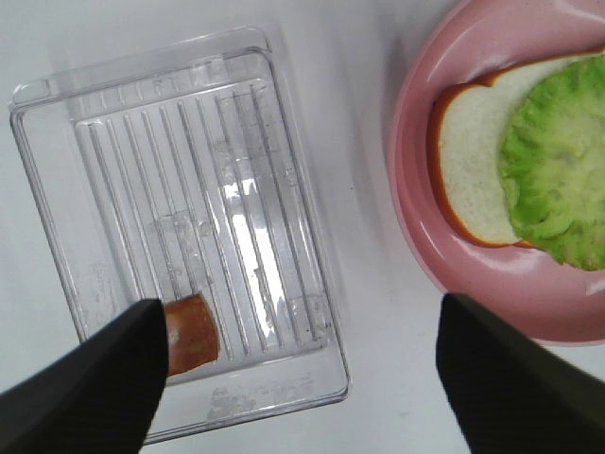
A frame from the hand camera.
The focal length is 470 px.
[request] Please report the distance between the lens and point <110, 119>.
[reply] approximately 27.9 centimetres
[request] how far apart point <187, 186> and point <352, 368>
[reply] approximately 15.4 centimetres
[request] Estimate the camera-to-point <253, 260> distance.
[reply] approximately 28.9 centimetres
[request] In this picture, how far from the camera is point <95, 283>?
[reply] approximately 29.1 centimetres
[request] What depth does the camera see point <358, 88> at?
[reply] approximately 27.7 centimetres
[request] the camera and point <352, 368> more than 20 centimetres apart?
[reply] yes
